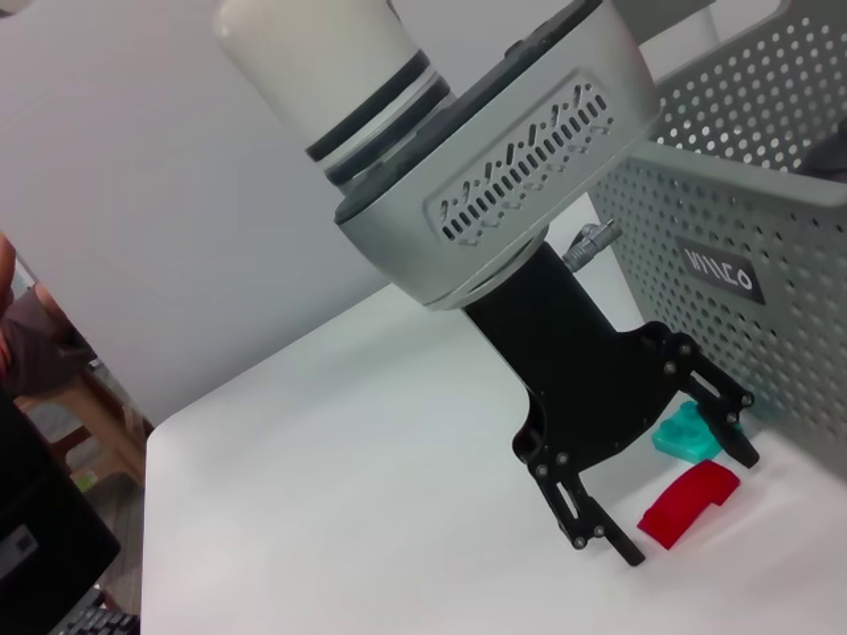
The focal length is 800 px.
Along its longest axis, how long is the red arched plastic block at pixel 707,483?

4.6 centimetres

Work out how far the teal block at pixel 683,437 is from the camera's viewpoint.

39.8 centimetres

